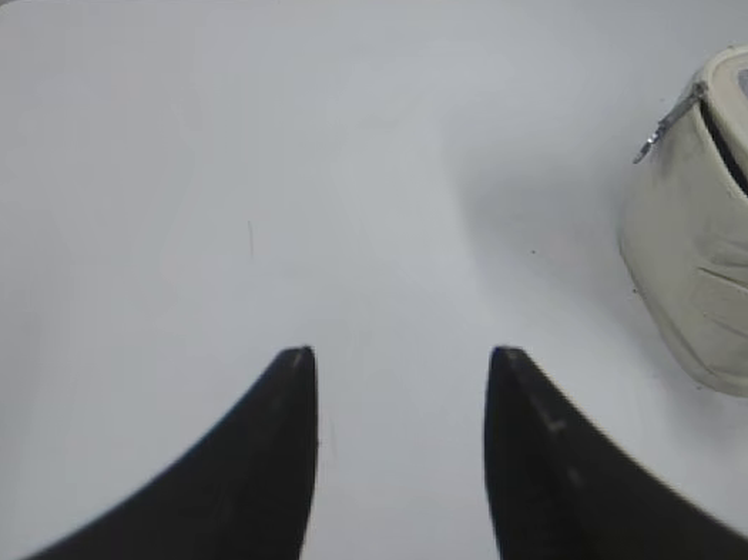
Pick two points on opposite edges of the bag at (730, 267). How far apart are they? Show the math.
True size: about 19.0 cm
Edge pixels: (730, 49), (730, 392)
Size in pixels = 392 - 49 = 343 px
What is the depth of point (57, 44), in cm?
59.6
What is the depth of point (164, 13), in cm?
63.6
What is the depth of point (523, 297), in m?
0.438
